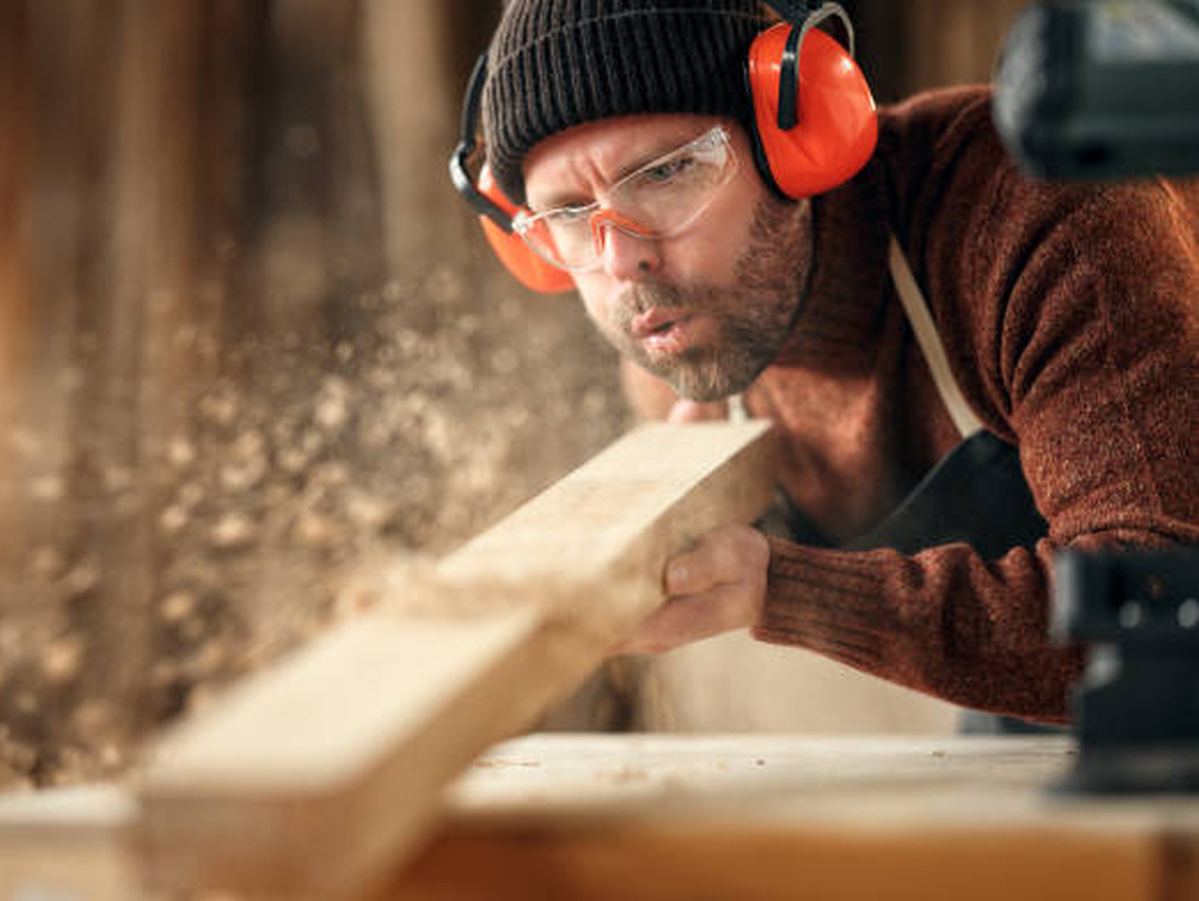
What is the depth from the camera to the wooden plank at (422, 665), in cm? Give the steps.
Edges: (155, 873), (772, 474)
Actual size across the view ~ 30.3 cm
Size in pixels = sqrt((772 - 155)**2 + (873 - 474)**2) = 735 px
Focal length ~ 3780 px
Depth = focal length * actual size / size in pixels = 3780 * 30.3 / 735 = 155.8 cm
